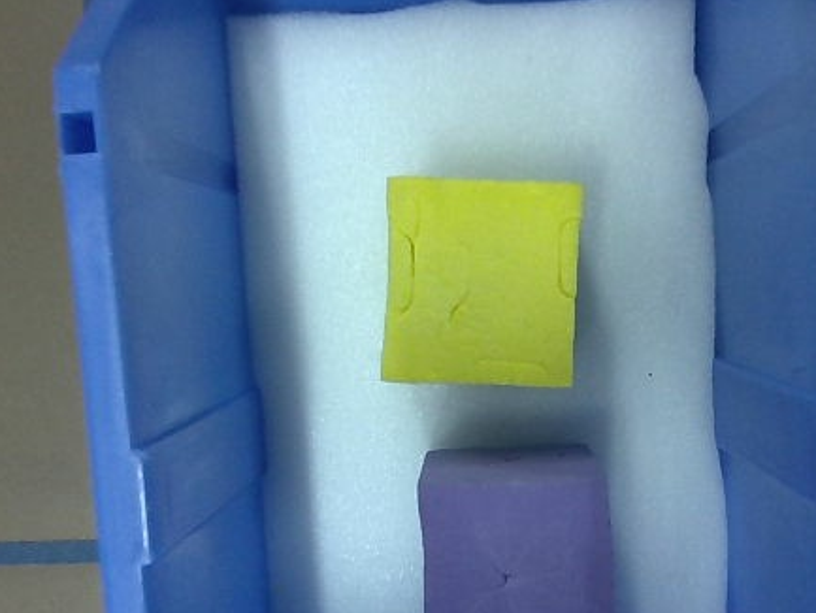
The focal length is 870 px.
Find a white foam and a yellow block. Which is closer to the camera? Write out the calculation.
White foam: pixel (313, 472), depth ~ 33.4 cm
Yellow block: pixel (479, 280), depth ~ 27.2 cm
Comparison: 27.2 < 33.4
Closer: yellow block
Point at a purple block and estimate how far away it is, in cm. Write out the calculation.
Location: (515, 559)
Endpoints: (424, 563), (610, 559)
Apparent size = sqrt((610 - 424)**2 + (563 - 559)**2) = 186 px
Actual size ~ 6.0 cm
Depth = focal length * actual size / apparent size = 870 * 6.0 / 186 = 28.1 cm
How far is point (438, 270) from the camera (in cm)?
27.2
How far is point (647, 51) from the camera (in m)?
0.30
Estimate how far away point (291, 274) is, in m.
0.32
